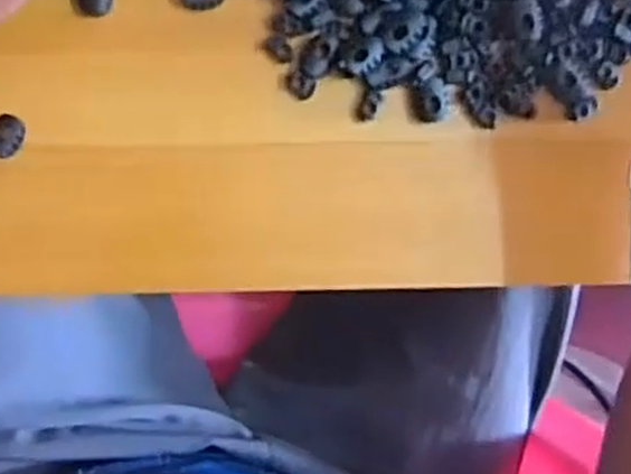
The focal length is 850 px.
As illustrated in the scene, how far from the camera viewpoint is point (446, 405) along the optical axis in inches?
20.77

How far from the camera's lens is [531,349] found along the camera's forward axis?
54.9cm

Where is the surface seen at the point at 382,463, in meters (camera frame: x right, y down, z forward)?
(0.039, 0.138, 0.523)

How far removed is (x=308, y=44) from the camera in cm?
43.0

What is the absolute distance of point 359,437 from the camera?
530 mm

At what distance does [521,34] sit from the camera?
44.3cm

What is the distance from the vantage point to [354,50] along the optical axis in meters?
0.428

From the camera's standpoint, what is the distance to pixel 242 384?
577 mm

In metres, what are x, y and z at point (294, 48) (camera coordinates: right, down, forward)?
(-0.012, -0.092, 0.430)

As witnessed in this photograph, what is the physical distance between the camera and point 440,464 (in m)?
0.528

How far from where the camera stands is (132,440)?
1.605 ft

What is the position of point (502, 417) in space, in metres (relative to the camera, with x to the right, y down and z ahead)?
(0.113, 0.112, 0.545)
